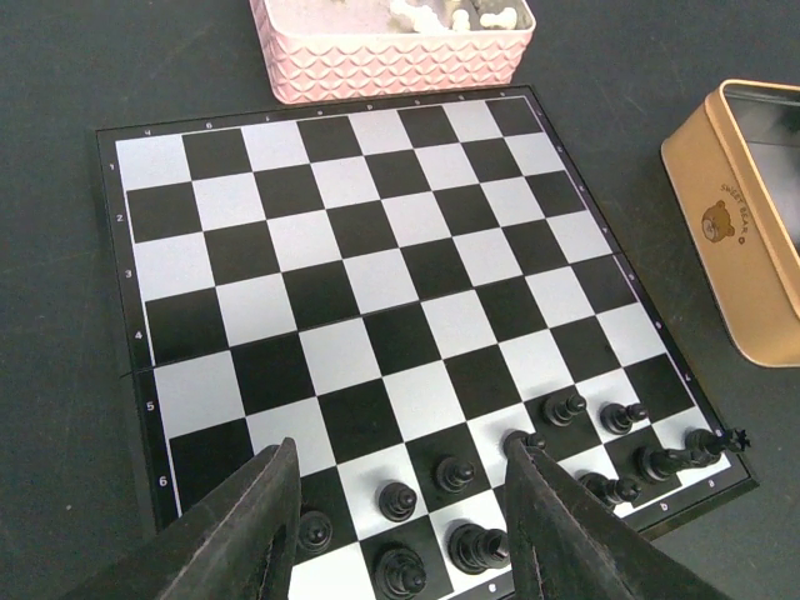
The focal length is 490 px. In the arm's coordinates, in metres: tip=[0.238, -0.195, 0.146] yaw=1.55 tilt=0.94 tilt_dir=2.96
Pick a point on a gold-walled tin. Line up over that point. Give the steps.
Gold-walled tin: pixel (740, 234)
Going straight down, the gripper lands at: (342, 514)
Error right in the picture ~ 0.229 m
Error up in the picture ~ 0.161 m
Picture right, in the arm's axes = (cos(yaw), sin(yaw)) = (cos(1.55), sin(1.55)) = (0.021, 1.000)
Picture up, in the arm's axes = (-sin(yaw), cos(yaw)) = (-1.000, 0.021)
Move = error right * picture right + error up * picture up = 0.229 * (0.021, 1.000) + 0.161 * (-1.000, 0.021) = (-0.156, 0.232) m
Goal = tip + move = (0.238, -0.195) + (-0.156, 0.232) = (0.082, 0.037) m
Length of the move = sqrt((-0.156)**2 + 0.232**2) = 0.280 m
Lined up before the move (within 0.02 m)? 0.280 >= 0.02, so no
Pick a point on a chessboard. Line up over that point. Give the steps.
Chessboard: pixel (373, 281)
Going straight down, the gripper lands at: (342, 514)
Error right in the picture ~ 0.008 m
Error up in the picture ~ 0.109 m
Picture right, in the arm's axes = (cos(yaw), sin(yaw)) = (cos(1.55), sin(1.55)) = (0.021, 1.000)
Picture up, in the arm's axes = (-sin(yaw), cos(yaw)) = (-1.000, 0.021)
Move = error right * picture right + error up * picture up = 0.008 * (0.021, 1.000) + 0.109 * (-1.000, 0.021) = (-0.109, 0.010) m
Goal = tip + move = (0.238, -0.195) + (-0.109, 0.010) = (0.129, -0.185) m
Length of the move = sqrt((-0.109)**2 + 0.010**2) = 0.109 m
Lined up before the move (within 0.02 m)? 0.109 >= 0.02, so no
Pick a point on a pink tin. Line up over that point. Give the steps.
Pink tin: pixel (320, 68)
Going straight down, the gripper lands at: (342, 514)
Error right in the picture ~ -0.032 m
Error up in the picture ~ 0.241 m
Picture right, in the arm's axes = (cos(yaw), sin(yaw)) = (cos(1.55), sin(1.55)) = (0.021, 1.000)
Picture up, in the arm's axes = (-sin(yaw), cos(yaw)) = (-1.000, 0.021)
Move = error right * picture right + error up * picture up = -0.032 * (0.021, 1.000) + 0.241 * (-1.000, 0.021) = (-0.242, -0.027) m
Goal = tip + move = (0.238, -0.195) + (-0.242, -0.027) = (-0.004, -0.222) m
Length of the move = sqrt((-0.242)**2 + (-0.027)**2) = 0.244 m
Lined up before the move (within 0.02 m)? 0.244 >= 0.02, so no
